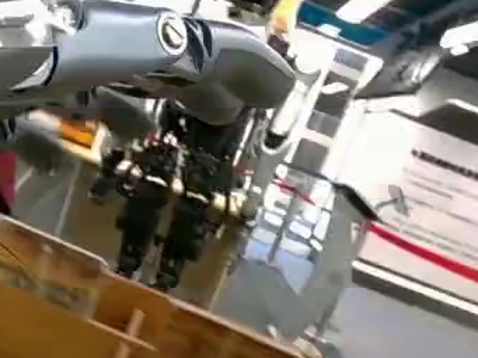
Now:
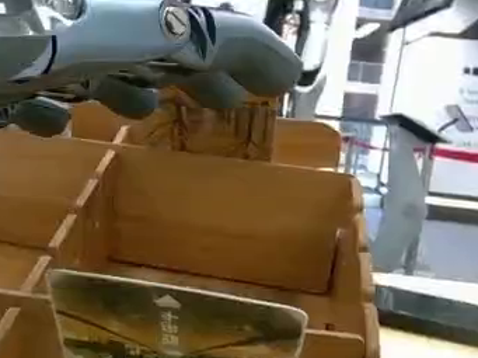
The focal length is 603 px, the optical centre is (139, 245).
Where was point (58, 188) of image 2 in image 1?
out of view
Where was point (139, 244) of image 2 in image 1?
out of view
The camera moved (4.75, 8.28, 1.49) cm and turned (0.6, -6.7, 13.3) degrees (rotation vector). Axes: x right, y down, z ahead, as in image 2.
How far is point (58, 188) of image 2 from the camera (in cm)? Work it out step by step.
Match in image 1: out of view, so can't triangulate
Depth by eye: about 25.9 cm
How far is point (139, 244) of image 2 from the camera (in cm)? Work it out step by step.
Match in image 1: out of view, so can't triangulate
Depth by eye: about 25.5 cm
